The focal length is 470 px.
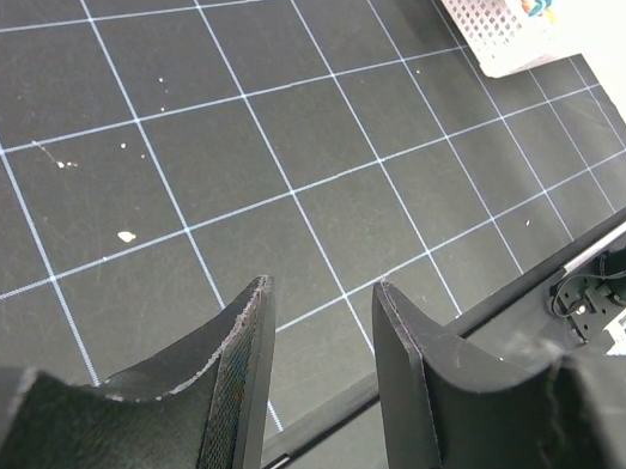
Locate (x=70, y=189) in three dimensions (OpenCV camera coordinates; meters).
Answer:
(-0.191, -0.035, 0.376)

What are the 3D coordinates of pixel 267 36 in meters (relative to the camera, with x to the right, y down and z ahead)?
(-0.048, -0.209, 0.495)

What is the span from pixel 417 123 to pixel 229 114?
0.215 m

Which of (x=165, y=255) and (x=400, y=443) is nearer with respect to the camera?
(x=400, y=443)

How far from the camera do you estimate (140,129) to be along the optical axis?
1.353 ft

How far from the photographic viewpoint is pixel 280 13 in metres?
0.512

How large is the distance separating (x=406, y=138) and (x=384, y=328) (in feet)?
1.431

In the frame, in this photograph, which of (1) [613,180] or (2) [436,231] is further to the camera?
(1) [613,180]

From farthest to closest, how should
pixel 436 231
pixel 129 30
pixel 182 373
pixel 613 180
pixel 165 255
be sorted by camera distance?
pixel 613 180 → pixel 436 231 → pixel 129 30 → pixel 165 255 → pixel 182 373

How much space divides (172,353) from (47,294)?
308 mm

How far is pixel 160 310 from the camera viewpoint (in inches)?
14.60

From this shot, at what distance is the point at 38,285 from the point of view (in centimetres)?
34.7

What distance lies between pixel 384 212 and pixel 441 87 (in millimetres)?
199

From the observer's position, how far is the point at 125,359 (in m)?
0.351

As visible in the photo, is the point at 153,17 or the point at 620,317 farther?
the point at 620,317

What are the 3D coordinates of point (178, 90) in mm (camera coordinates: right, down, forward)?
(-124, -134, 438)

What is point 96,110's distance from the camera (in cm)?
40.4

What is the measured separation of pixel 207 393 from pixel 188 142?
383mm

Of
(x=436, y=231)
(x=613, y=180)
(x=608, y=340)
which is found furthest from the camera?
(x=613, y=180)

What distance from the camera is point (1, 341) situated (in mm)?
328

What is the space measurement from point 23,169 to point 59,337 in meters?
0.134

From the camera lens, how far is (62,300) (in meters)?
0.349

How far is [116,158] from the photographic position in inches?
15.63
